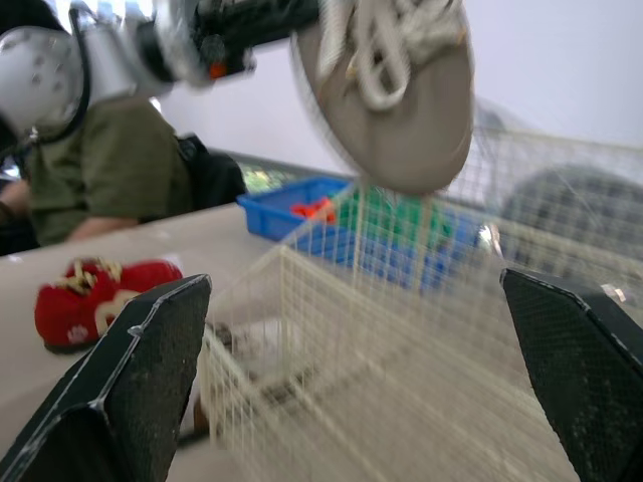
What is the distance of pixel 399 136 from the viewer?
209 millimetres

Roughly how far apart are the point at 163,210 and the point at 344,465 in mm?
720

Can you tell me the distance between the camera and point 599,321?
67 mm

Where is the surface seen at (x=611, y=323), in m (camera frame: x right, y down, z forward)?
(0.050, 0.014, 0.067)

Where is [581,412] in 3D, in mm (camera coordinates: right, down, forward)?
(48, 30, 70)

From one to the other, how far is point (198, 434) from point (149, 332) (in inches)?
9.72

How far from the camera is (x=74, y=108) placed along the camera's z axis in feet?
0.878

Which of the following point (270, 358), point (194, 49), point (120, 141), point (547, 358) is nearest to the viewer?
point (547, 358)

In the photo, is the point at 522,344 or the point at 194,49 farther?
the point at 194,49

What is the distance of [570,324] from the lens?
0.074 metres

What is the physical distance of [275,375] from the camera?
334 mm

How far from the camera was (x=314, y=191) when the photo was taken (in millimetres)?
728

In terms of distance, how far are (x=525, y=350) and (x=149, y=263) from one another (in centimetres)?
41.1

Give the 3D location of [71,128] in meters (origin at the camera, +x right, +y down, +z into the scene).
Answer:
(-0.171, -0.081, 0.276)

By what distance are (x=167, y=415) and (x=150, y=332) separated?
0.017 m

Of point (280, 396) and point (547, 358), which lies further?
point (280, 396)

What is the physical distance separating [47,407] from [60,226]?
1.018 metres

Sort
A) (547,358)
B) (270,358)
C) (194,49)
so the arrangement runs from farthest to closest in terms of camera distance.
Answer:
(270,358), (194,49), (547,358)

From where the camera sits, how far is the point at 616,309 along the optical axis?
0.071 meters

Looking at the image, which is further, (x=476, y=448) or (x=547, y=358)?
(x=476, y=448)

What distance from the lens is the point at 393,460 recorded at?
26.8 cm

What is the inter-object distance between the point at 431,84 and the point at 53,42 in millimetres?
238

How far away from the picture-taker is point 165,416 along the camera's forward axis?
73 millimetres
